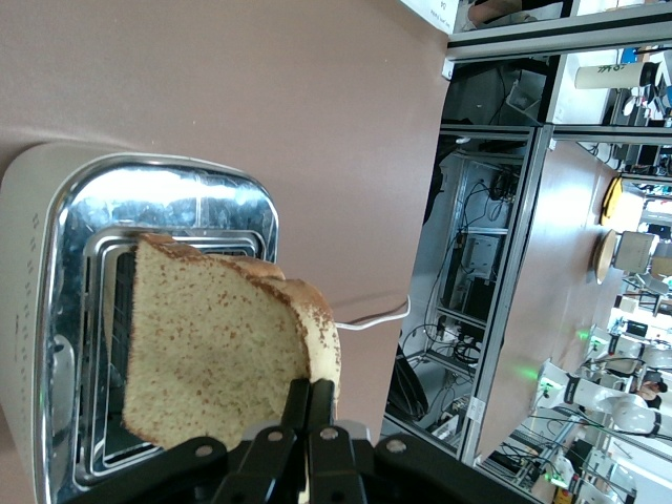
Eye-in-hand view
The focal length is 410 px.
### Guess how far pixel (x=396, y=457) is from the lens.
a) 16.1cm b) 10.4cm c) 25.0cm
b)

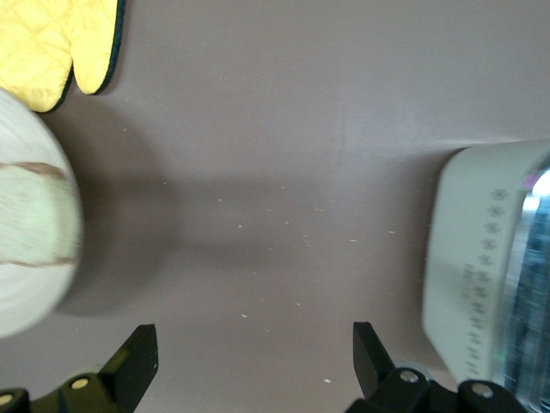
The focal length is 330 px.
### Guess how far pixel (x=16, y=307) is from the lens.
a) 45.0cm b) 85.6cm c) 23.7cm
a)

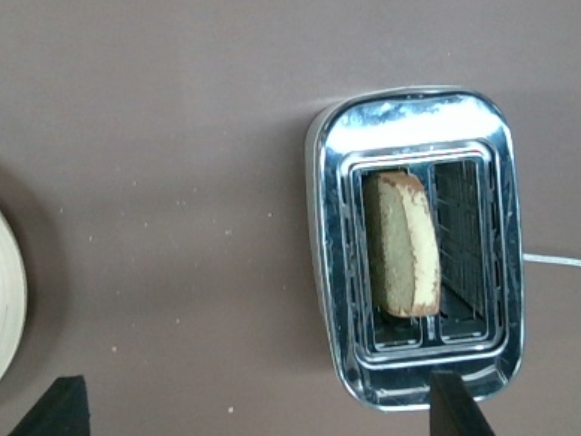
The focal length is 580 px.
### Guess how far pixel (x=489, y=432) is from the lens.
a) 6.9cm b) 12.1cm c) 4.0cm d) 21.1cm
b)

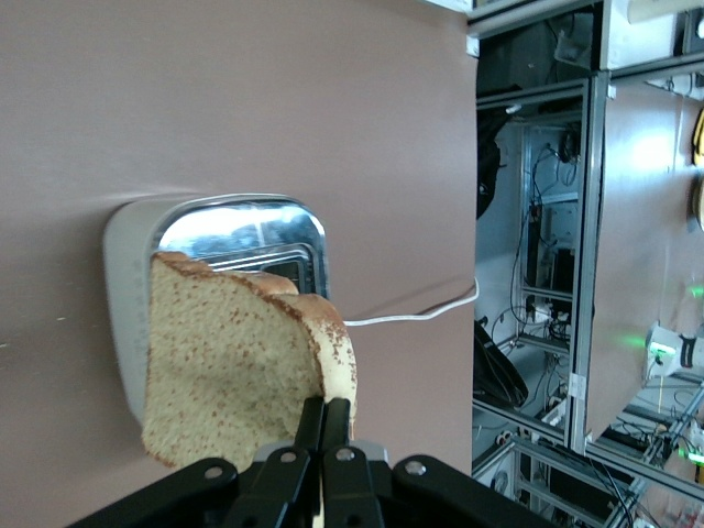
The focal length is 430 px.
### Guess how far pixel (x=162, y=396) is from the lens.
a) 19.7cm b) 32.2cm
a)

